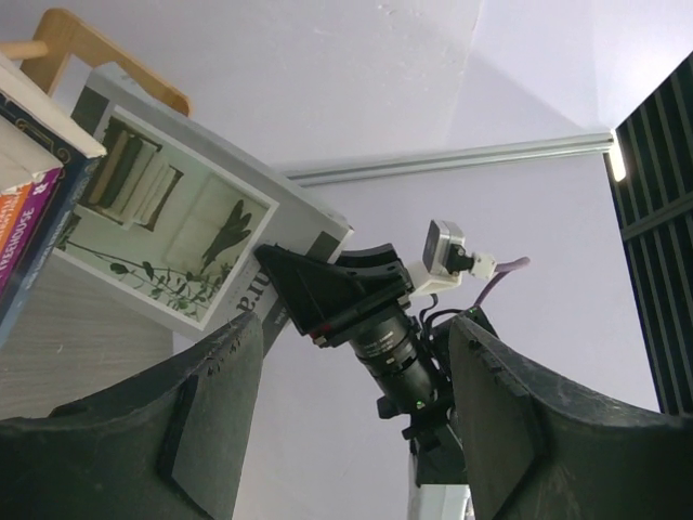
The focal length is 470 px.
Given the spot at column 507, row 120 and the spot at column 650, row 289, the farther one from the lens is the spot at column 650, row 289.
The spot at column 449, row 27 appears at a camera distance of 23.6 inches.
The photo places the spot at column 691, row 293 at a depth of 97.5 inches.
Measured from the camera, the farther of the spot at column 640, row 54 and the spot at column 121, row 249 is the spot at column 640, row 54.
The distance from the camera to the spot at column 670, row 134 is 98.1 inches.
